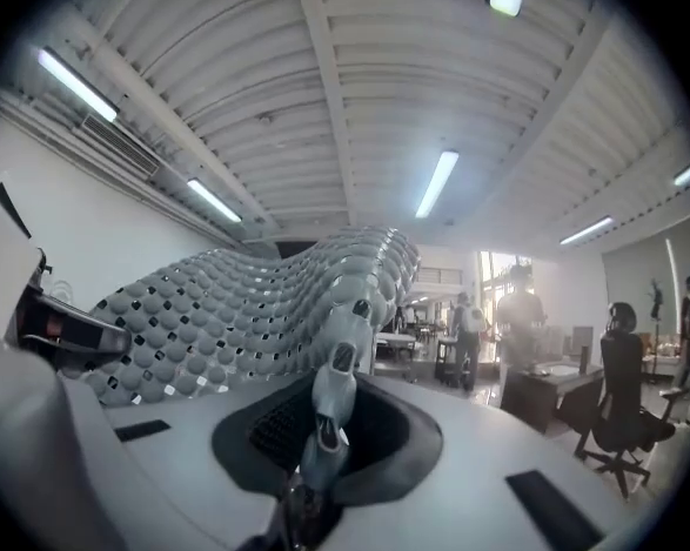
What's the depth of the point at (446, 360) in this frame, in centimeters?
282.4 cm

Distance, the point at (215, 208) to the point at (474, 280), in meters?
7.761 m

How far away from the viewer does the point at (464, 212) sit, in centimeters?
250.4 cm

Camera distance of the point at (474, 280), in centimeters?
562.9 cm

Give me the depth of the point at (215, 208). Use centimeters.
282.8 cm

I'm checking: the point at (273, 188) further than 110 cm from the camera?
Yep

